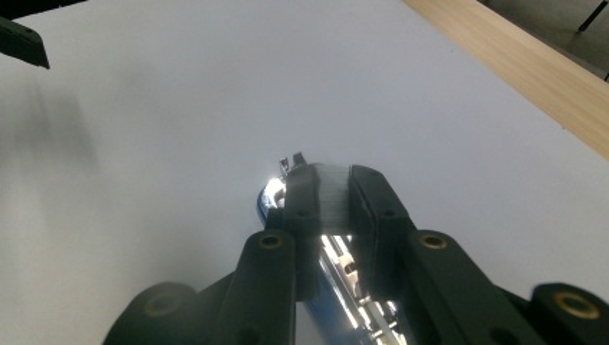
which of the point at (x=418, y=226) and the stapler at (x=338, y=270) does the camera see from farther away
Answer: The point at (x=418, y=226)
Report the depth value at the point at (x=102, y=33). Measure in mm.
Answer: 330 millimetres
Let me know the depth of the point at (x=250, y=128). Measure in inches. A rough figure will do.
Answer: 10 inches
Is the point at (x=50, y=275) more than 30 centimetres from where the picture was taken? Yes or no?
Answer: No
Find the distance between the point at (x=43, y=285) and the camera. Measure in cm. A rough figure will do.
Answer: 19 centimetres
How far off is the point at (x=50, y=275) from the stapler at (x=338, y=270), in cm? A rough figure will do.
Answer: 18 centimetres
